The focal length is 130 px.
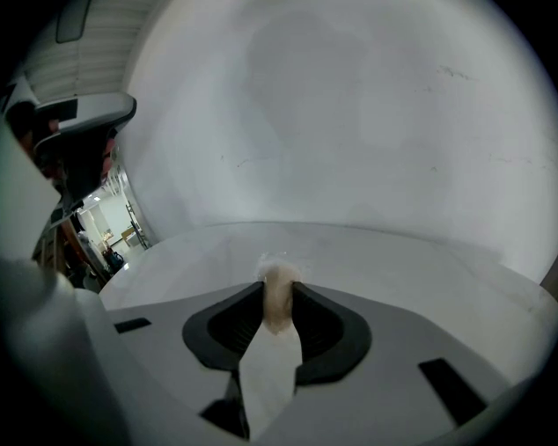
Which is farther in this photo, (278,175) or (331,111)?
(278,175)

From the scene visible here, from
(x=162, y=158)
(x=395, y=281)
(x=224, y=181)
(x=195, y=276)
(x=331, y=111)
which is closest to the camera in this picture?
(x=395, y=281)

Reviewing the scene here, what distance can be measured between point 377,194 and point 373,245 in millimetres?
101

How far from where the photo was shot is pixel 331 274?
0.671 feet

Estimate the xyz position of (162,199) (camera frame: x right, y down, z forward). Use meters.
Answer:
(-0.882, -0.175, 0.814)

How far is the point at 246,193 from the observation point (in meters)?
0.389

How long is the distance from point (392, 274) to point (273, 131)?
1.160 feet

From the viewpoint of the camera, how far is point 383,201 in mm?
228

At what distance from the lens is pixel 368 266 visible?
0.639 ft

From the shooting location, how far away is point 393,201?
21.6 cm

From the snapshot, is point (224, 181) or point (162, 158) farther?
point (162, 158)

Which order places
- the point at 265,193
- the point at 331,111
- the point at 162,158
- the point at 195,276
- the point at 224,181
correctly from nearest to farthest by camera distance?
the point at 331,111
the point at 195,276
the point at 265,193
the point at 224,181
the point at 162,158

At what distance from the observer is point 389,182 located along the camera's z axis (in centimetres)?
20.5

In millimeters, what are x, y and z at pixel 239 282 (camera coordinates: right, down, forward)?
(-71, 109, 227)

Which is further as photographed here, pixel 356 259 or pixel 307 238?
pixel 307 238

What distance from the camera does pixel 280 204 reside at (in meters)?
0.355

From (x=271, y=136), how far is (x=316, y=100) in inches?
4.74

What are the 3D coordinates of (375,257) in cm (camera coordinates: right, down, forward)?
(17.2, 6.2, 20.6)

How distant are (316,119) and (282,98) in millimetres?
84

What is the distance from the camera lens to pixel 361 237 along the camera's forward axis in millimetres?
257

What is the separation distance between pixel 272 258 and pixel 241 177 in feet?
0.802

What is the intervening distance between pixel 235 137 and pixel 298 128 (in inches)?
6.86

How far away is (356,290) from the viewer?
16.7 cm
